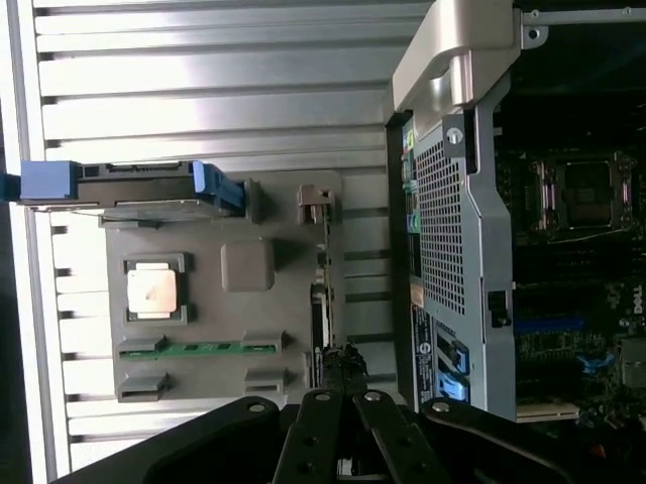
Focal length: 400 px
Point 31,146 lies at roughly 36.4 centimetres from the camera.
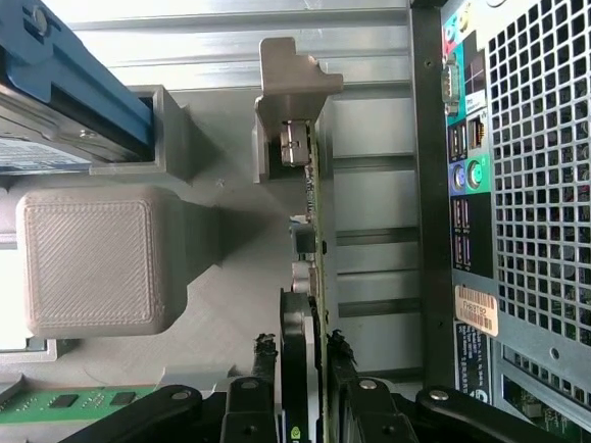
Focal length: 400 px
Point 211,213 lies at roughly 19.9 centimetres from the camera.
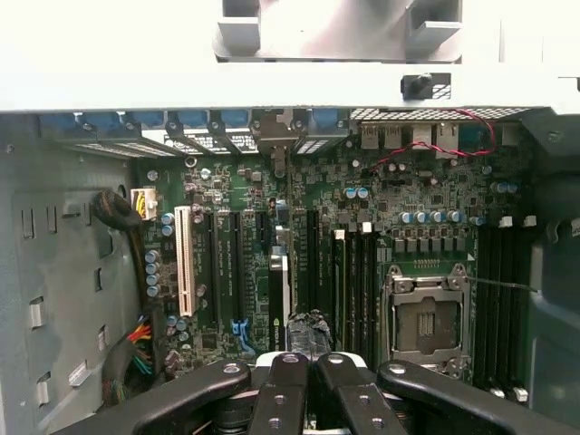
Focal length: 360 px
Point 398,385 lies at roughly 9.5 centimetres from the camera.
